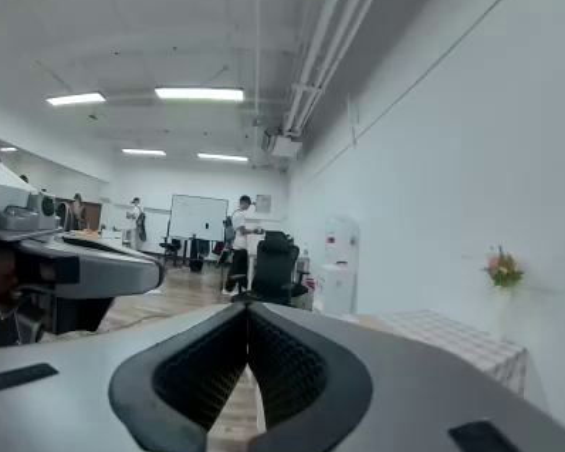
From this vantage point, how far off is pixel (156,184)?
about 194in

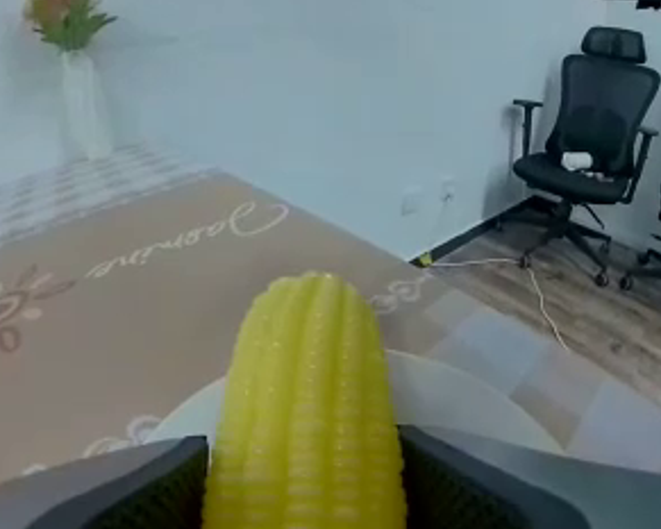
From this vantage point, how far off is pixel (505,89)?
about 51in

